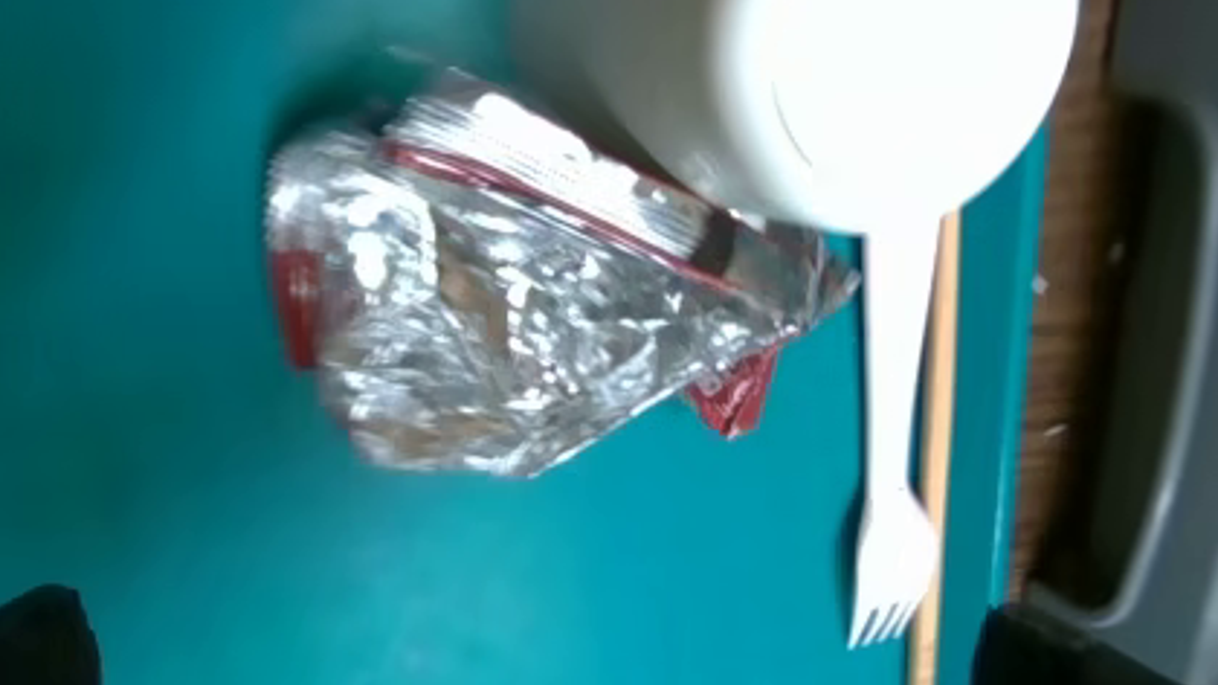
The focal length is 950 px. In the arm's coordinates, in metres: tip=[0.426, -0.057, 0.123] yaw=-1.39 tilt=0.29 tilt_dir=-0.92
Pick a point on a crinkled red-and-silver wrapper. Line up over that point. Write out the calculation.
Crinkled red-and-silver wrapper: at (517, 288)
Spot straight below the gripper: (418, 347)
Offset right in the picture ≈ 0.018 m
Offset up in the picture ≈ 0.010 m
Picture right, in the arm's axes = (cos(yaw), sin(yaw)) = (cos(-1.39), sin(-1.39)) = (0.180, -0.984)
Picture up, in the arm's axes = (-sin(yaw), cos(yaw)) = (0.984, 0.180)
Move = offset right × picture right + offset up × picture up = 0.018 × (0.180, -0.984) + 0.010 × (0.984, 0.180) = (0.013, -0.016) m
New position = tip + move = (0.426, -0.057) + (0.013, -0.016) = (0.439, -0.073) m
Length of the move = √(0.013² + (-0.016)²) = 0.021 m
Lined up already (within 0.02 m)? 0.021 ≥ 0.02, so no
